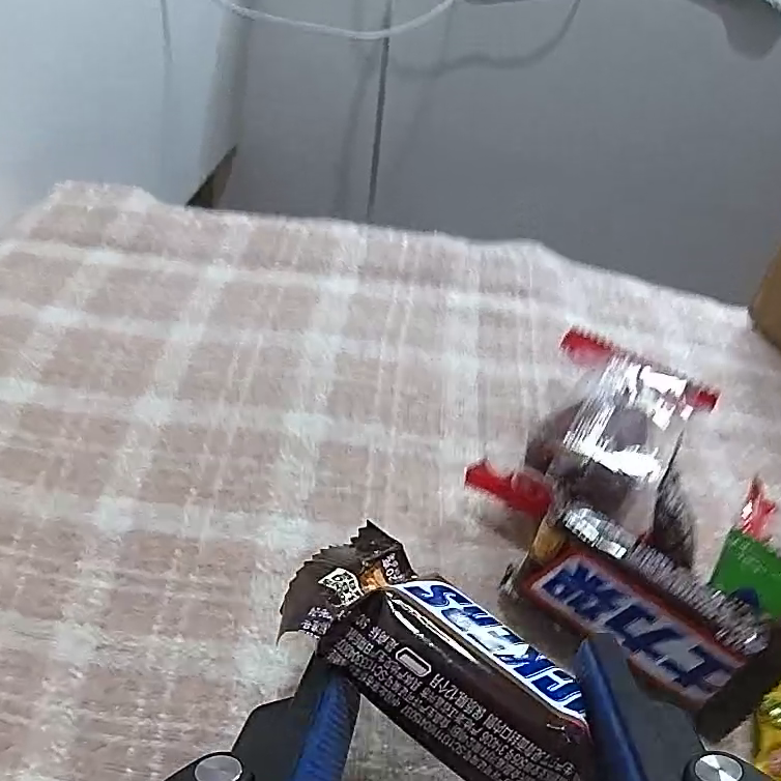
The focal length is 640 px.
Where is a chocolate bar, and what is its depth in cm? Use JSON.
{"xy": [489, 705], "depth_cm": 9.5}
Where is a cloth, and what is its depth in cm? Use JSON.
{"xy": [34, 584], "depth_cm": 13.2}
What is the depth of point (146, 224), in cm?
22.8
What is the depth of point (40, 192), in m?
0.249
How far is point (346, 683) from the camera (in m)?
0.103
